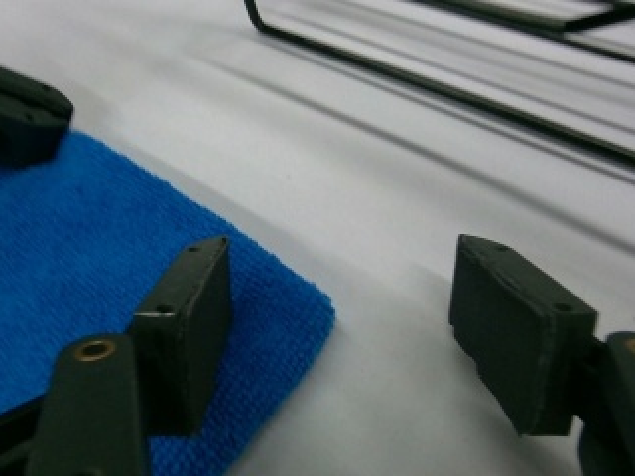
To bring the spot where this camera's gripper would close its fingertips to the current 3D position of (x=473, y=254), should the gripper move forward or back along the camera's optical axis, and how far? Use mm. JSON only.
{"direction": "back", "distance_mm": 26}

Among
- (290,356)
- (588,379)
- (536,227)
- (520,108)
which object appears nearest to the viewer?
(588,379)

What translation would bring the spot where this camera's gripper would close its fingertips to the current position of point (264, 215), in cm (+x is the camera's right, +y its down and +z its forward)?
(-2.2, -1.4, 2.5)

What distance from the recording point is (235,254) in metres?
0.101

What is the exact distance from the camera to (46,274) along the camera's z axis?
0.421ft

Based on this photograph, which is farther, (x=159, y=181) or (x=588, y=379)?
(x=159, y=181)

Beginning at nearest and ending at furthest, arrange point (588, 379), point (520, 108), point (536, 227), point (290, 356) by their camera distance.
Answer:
point (588, 379)
point (290, 356)
point (536, 227)
point (520, 108)

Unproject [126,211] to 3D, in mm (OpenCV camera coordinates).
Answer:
(-58, -8, 128)

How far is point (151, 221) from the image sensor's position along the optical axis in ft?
0.389

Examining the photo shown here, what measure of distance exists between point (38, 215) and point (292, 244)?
0.085 m

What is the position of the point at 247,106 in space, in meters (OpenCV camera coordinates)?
(-0.027, -0.051, 0.165)

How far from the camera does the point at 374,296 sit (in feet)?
0.390

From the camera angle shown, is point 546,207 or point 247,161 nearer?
point 546,207

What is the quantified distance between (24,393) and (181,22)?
0.174m

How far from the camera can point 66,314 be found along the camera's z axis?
104 millimetres

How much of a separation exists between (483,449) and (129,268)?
0.312 feet

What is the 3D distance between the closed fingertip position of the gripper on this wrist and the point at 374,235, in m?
0.021

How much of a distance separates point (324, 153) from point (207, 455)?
0.324 ft

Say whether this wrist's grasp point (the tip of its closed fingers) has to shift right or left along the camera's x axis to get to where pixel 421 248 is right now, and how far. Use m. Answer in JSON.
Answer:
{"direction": "right", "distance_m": 0.024}

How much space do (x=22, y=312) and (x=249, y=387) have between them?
0.071 metres

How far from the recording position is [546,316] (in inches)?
2.60

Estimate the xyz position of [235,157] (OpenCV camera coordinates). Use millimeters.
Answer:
(-29, -29, 152)

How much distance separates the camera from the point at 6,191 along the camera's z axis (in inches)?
5.68

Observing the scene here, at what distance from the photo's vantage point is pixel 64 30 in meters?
0.214

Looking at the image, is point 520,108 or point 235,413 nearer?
point 235,413

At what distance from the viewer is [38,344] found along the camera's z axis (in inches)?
3.90
